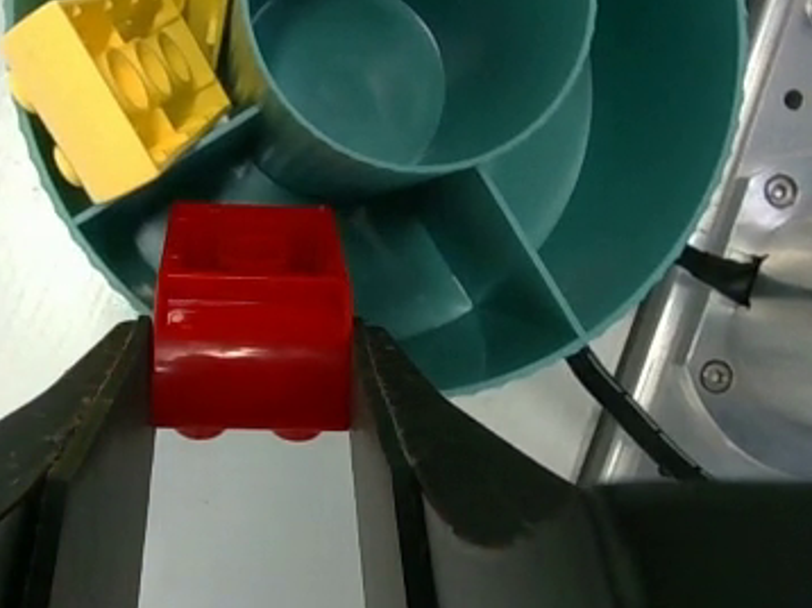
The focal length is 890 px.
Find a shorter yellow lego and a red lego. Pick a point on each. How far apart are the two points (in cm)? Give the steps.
Shorter yellow lego: at (112, 71), depth ≈ 15.4 cm
Red lego: at (252, 293), depth ≈ 14.8 cm
Gap in the image plane ≈ 4.5 cm
Depth gap = 15.4 − 14.8 = 0.6 cm
Straight-line distance = √(gap in the image plane² + depth gap²) = √(4.5² + 0.6²) = 4.5 cm
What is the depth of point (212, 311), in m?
0.145
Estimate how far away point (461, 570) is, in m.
0.045
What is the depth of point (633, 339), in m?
0.280
